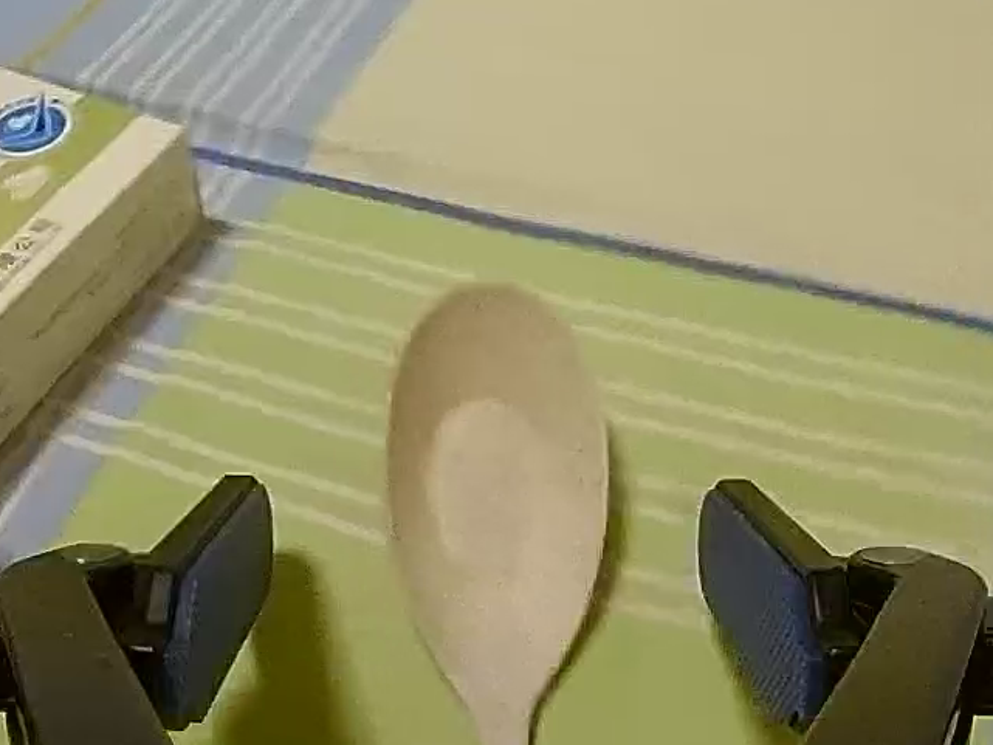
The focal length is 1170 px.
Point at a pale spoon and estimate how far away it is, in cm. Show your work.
Pixel: (501, 501)
Edges: (395, 561), (609, 542)
Size in the image = √((609 − 395)² + (561 − 542)²) = 215 px
Actual size ≈ 3.0 cm
Depth = focal length × actual size ÷ size in the image = 1170 × 3.0 ÷ 215 = 16.3 cm
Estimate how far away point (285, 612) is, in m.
0.164
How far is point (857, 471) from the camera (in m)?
0.186
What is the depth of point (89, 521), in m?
0.176
